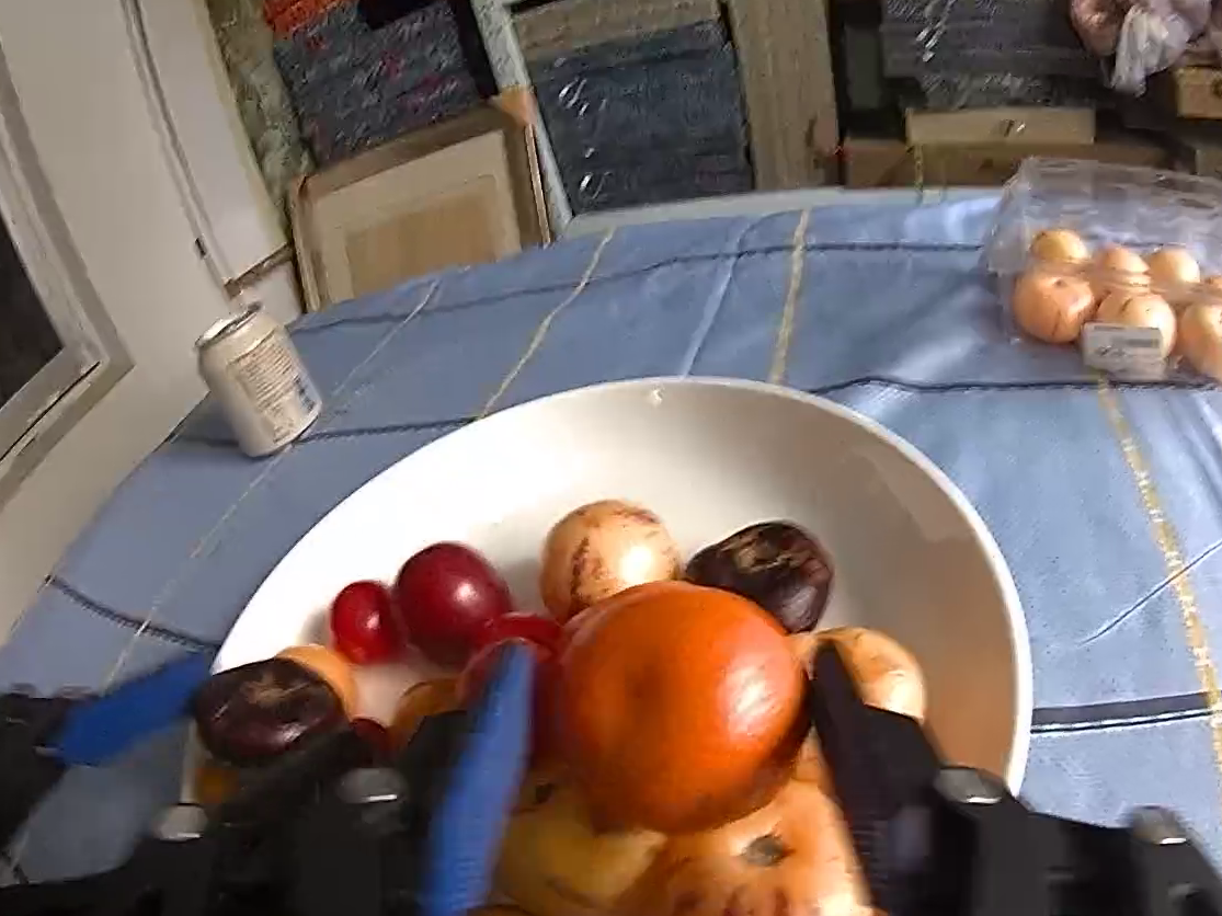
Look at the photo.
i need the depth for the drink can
The drink can is at a depth of 35.3 cm.
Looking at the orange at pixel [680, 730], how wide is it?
To fit around the orange at pixel [680, 730], the fingers should spread 3.9 cm.
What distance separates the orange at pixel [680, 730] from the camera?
Looking through the camera, the orange at pixel [680, 730] is about 9.5 cm away.
